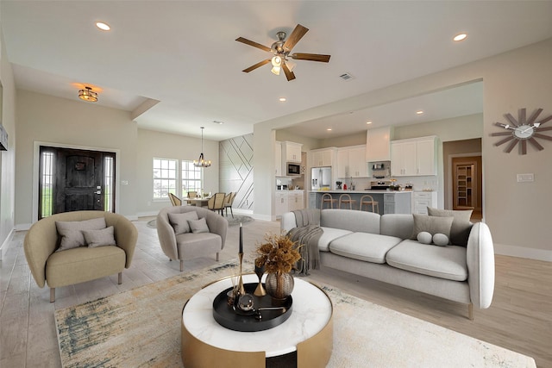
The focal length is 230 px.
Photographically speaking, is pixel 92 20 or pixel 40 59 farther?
pixel 40 59

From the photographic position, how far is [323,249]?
2.77 metres

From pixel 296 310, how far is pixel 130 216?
23.7 feet

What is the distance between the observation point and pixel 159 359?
145cm

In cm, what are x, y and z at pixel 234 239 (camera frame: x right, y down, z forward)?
(-84, 111, 466)

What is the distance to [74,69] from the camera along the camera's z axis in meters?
3.97

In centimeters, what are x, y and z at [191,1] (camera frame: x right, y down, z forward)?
(-90, -196, 249)

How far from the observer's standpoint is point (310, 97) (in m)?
5.20

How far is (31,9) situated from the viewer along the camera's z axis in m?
2.61

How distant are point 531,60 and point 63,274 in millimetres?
6323

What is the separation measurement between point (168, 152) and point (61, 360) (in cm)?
828

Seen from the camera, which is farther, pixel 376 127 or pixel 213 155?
pixel 213 155

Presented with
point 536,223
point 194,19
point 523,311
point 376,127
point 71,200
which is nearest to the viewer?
point 523,311

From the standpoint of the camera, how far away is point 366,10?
260cm

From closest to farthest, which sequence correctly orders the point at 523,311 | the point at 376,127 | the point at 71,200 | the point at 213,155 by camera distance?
the point at 523,311 → the point at 71,200 → the point at 376,127 → the point at 213,155

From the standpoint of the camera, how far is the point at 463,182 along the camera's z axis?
32.0 ft

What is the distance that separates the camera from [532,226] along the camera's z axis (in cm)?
330

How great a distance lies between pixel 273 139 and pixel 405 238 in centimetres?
497

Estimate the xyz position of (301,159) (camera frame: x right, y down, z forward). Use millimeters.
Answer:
(983, -967, 8953)

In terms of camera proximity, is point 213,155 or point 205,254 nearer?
point 205,254

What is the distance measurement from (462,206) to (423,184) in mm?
4202

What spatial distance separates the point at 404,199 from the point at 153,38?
5816mm

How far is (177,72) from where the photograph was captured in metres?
4.11
